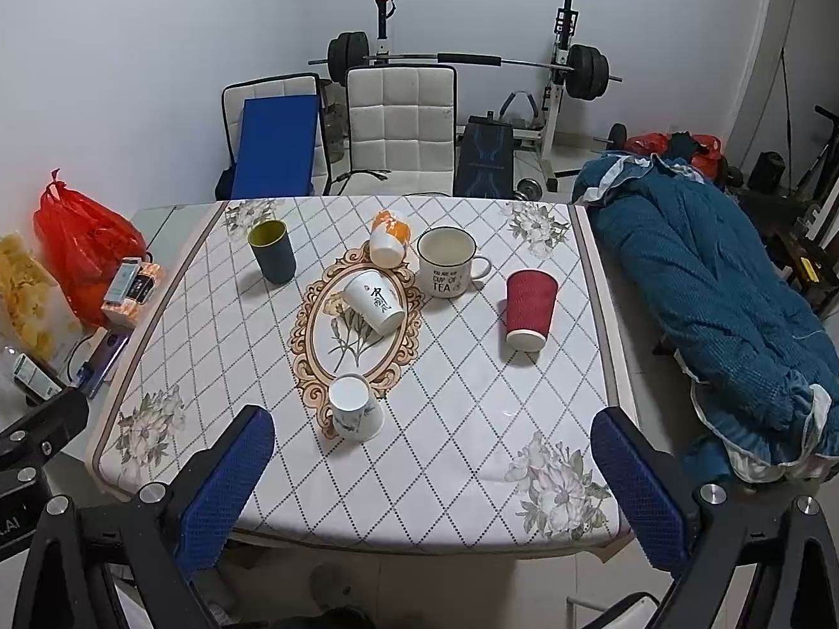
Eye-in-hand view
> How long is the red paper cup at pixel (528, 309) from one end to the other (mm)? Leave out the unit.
131
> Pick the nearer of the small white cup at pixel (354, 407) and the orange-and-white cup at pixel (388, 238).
small white cup
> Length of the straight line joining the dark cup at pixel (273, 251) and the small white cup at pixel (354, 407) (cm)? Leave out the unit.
32.3
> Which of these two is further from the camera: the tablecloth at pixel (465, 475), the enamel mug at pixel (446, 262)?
enamel mug
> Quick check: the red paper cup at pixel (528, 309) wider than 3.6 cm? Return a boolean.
True
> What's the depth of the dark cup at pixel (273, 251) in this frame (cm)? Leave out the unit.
62.4
